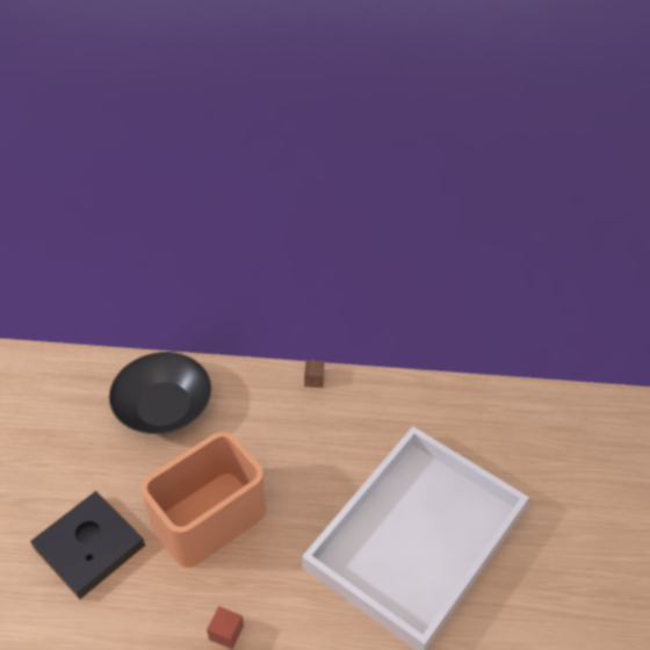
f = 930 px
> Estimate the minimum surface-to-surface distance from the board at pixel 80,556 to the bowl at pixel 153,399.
approximately 0.08 metres
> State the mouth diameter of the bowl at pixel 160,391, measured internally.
approximately 0.11 metres
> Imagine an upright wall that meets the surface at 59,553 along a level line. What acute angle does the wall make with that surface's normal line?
approximately 0 deg
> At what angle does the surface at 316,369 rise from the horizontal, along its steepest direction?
approximately 1 deg
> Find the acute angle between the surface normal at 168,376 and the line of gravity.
approximately 35 deg
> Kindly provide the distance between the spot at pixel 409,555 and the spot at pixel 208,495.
approximately 0.22 metres
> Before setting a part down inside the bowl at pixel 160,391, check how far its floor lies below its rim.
approximately 0.02 metres
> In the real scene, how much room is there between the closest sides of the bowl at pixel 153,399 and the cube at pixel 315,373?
approximately 0.11 metres
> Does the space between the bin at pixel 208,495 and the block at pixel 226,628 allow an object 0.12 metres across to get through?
no
